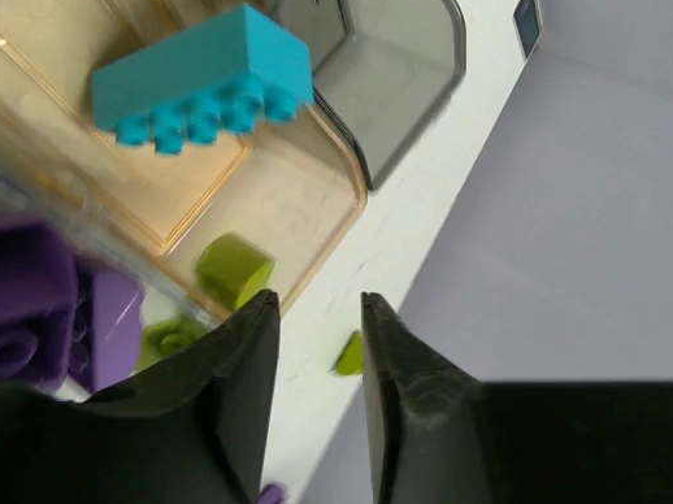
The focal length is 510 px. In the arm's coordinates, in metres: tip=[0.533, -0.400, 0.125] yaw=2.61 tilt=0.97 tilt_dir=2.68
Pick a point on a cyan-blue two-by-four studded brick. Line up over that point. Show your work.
Cyan-blue two-by-four studded brick: pixel (205, 77)
Going straight down, the gripper lands at: (105, 178)
Error right in the image ≈ 0.016 m
Error up in the image ≈ 0.049 m
Image right, in the arm's axes = (cos(yaw), sin(yaw)) = (cos(2.61), sin(2.61)) = (-0.862, 0.507)
Image up, in the arm's axes = (-sin(yaw), cos(yaw)) = (-0.507, -0.862)
Move = error right × image right + error up × image up = 0.016 × (-0.862, 0.507) + 0.049 × (-0.507, -0.862) = (-0.039, -0.034) m
Target = tip + move = (0.533, -0.400) + (-0.039, -0.034) = (0.494, -0.434) m
Distance to move = √((-0.039)² + (-0.034)²) = 0.052 m
Already lined up (within 0.02 m)? 0.052 ≥ 0.02, so no
